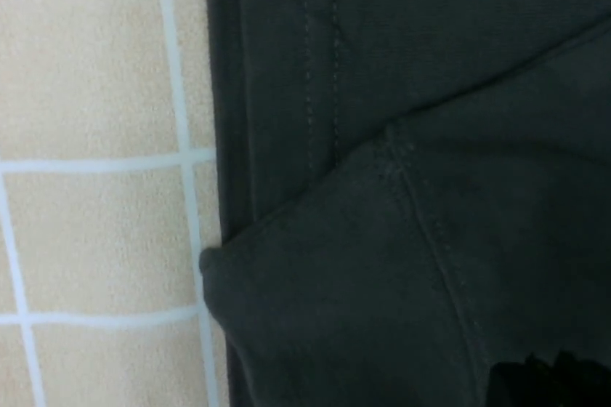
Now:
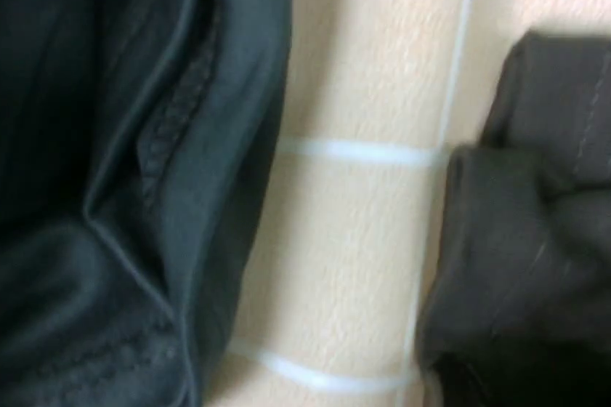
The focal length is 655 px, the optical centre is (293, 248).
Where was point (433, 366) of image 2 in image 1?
on the gripper
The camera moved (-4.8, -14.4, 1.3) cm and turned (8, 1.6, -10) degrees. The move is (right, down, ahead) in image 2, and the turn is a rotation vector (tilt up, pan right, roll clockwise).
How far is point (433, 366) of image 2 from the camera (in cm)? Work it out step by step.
In image 1: it moves with the camera, so can't triangulate
Depth by eye ≈ 11.4 cm
